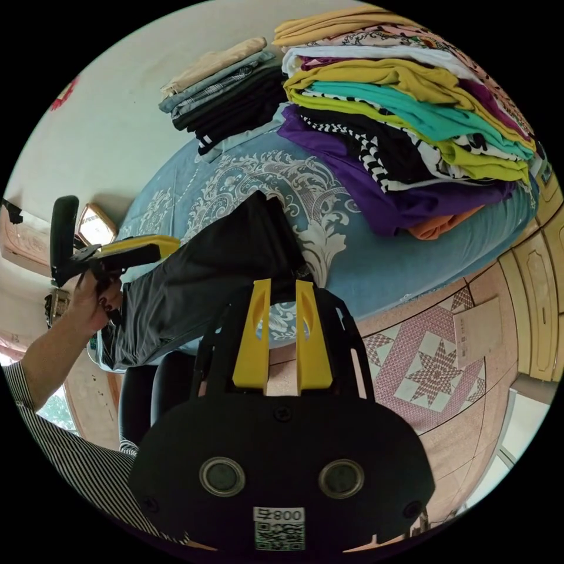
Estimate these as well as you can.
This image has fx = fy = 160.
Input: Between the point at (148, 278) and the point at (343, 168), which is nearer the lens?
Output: Closer: the point at (343, 168)
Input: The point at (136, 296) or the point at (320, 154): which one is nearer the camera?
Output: Should be the point at (320, 154).
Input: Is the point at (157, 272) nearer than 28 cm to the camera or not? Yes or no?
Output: no
